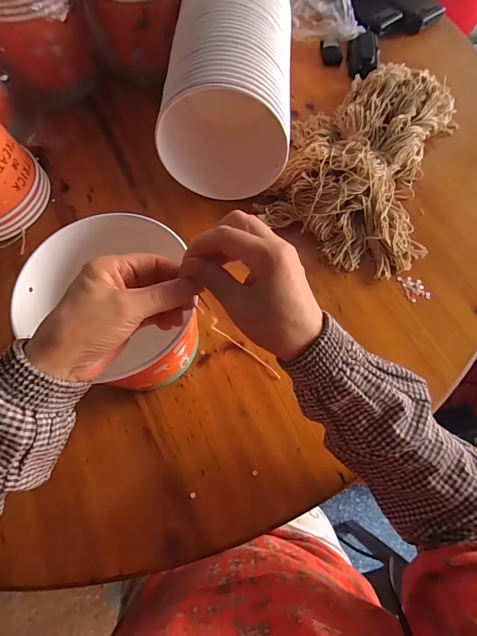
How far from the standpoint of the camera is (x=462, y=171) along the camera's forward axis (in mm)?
520

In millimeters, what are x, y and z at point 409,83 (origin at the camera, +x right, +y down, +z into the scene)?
(254, -347, 511)

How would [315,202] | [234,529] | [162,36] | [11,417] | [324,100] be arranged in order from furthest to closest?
[324,100], [162,36], [315,202], [234,529], [11,417]

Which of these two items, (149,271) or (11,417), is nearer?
(11,417)

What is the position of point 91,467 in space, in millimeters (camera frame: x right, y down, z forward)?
(-160, 163, 376)

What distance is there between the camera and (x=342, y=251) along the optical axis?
0.461 m

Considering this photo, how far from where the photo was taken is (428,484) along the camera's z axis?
0.268 metres

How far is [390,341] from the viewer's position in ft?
1.401

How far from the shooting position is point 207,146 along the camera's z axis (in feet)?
1.977

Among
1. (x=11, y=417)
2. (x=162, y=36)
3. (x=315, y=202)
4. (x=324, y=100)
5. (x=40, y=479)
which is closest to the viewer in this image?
(x=11, y=417)

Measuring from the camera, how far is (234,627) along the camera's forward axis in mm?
291

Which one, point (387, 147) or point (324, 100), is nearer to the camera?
point (387, 147)

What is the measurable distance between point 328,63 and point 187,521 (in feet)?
2.455

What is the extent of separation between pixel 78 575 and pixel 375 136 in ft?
2.085

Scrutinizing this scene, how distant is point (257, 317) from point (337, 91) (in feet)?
1.831

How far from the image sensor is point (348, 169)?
0.462 m

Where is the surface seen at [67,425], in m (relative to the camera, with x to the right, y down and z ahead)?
(-0.120, 0.076, 0.243)

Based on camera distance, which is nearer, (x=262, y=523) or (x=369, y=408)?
(x=369, y=408)

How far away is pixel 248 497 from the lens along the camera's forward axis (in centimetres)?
36.3

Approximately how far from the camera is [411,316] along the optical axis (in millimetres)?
437

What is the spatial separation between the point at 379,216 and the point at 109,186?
0.394 meters

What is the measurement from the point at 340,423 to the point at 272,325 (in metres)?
0.103

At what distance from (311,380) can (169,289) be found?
123mm
